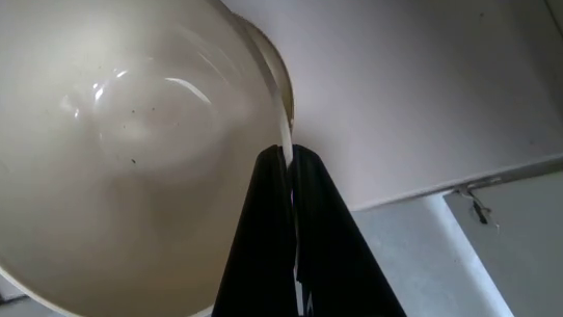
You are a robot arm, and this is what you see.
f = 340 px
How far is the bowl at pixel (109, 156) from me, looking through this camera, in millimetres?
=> approximately 174 mm
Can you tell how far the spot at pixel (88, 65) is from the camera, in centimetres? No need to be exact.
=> approximately 16 cm
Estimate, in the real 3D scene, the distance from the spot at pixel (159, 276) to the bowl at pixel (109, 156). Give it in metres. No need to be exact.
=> approximately 0.07 m
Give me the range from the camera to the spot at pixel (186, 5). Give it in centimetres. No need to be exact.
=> approximately 13 cm
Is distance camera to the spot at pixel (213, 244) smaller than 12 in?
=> yes
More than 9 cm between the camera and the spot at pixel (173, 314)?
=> yes
